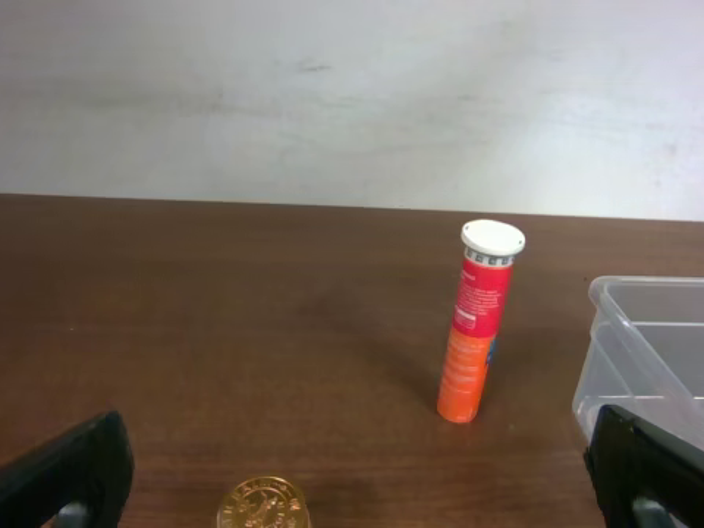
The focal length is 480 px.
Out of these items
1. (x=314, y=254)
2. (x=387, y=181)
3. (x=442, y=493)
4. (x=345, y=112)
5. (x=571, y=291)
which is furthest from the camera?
(x=387, y=181)

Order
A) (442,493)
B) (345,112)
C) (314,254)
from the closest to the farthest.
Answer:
1. (442,493)
2. (314,254)
3. (345,112)

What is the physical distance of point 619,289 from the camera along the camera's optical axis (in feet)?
0.947

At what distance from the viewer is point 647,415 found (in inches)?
9.35

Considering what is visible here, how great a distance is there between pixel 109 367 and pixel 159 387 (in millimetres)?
48

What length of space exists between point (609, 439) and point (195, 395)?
0.298 metres

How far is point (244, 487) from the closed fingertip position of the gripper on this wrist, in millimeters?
145

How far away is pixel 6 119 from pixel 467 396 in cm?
62.2

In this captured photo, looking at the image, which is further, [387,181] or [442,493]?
[387,181]

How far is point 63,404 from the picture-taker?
32.3 cm

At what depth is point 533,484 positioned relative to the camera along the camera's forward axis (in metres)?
0.277

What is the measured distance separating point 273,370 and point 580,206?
47.9 centimetres

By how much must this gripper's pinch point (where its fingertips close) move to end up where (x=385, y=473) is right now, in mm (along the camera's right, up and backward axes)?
(18, -91, -188)

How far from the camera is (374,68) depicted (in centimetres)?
54.8

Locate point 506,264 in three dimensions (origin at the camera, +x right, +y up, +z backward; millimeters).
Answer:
(83, 0, -253)

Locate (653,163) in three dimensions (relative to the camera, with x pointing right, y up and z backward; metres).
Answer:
(0.387, 0.129, -0.596)

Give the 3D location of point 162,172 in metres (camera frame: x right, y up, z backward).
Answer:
(-0.241, 0.117, -0.612)

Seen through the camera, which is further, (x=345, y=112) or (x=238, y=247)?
(x=345, y=112)

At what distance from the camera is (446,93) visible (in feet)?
1.836

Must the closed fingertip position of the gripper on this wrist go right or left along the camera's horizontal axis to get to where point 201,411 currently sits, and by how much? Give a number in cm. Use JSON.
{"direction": "left", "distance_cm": 10.2}

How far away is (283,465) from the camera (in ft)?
0.938

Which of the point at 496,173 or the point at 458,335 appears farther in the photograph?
the point at 496,173

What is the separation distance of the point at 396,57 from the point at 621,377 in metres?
0.422

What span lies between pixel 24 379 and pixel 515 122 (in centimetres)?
55.4

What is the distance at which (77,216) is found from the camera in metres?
0.576

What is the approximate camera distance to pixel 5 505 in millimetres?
64

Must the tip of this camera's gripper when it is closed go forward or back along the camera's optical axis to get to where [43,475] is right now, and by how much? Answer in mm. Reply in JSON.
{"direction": "back", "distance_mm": 24}
